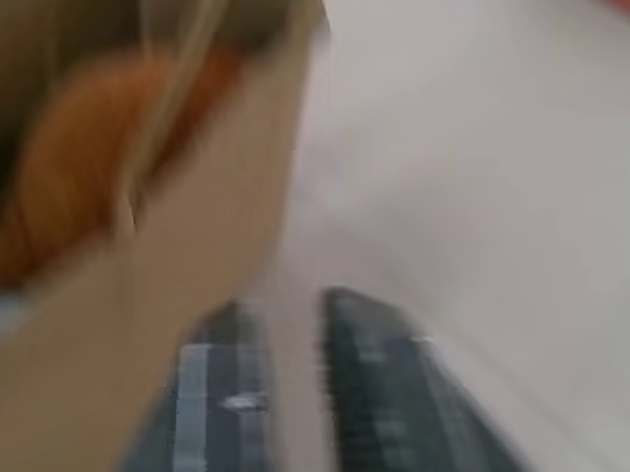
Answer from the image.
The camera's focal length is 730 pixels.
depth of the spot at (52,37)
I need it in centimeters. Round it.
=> 21 centimeters, roughly.
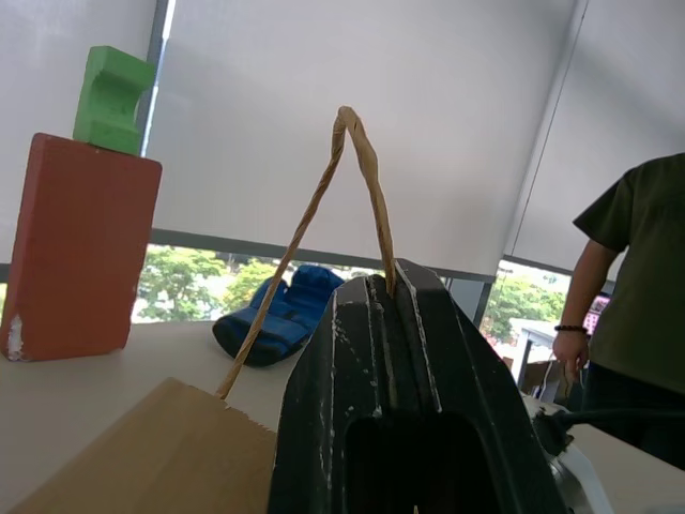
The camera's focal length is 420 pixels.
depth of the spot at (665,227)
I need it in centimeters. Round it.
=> 94 centimeters, roughly.
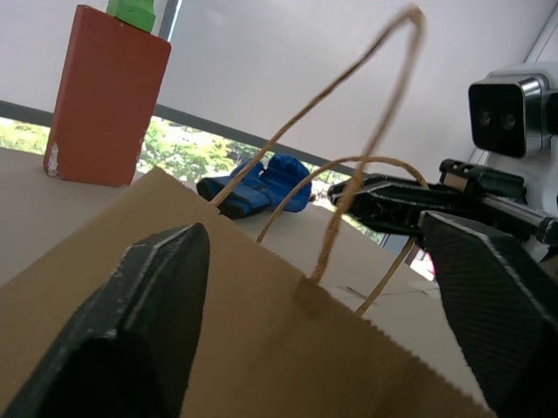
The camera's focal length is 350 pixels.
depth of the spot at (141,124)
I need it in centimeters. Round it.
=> 51 centimeters, roughly.
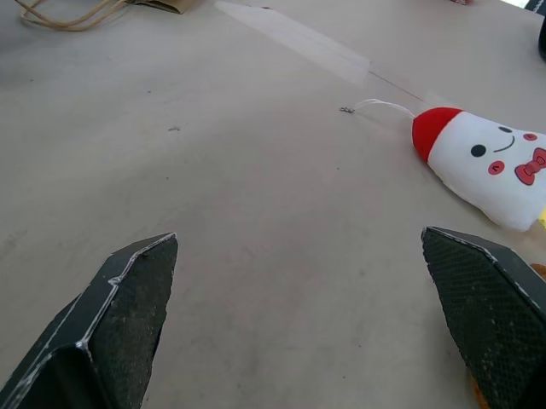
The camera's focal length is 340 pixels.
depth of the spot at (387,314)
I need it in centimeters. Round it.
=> 17 centimeters, roughly.
